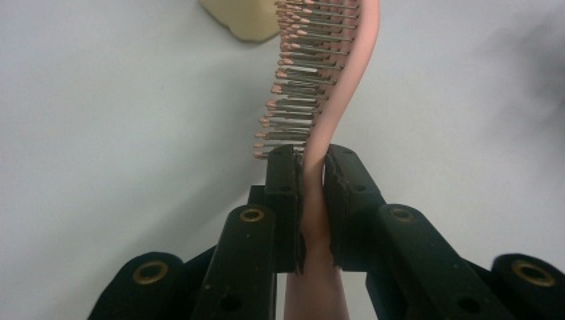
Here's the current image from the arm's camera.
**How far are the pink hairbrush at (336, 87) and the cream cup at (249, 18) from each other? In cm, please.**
~14.8 cm

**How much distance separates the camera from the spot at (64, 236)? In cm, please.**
~17.5 cm

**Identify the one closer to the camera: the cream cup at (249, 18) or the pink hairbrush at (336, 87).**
the pink hairbrush

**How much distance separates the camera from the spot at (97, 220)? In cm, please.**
~18.0 cm

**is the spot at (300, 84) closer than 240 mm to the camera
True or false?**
true

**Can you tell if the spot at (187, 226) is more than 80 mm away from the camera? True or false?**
true

